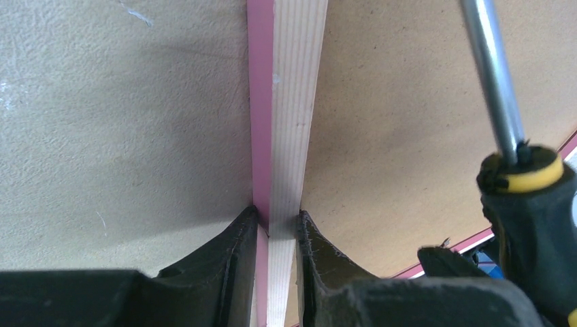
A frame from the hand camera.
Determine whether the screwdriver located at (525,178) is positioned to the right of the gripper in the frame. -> Yes.
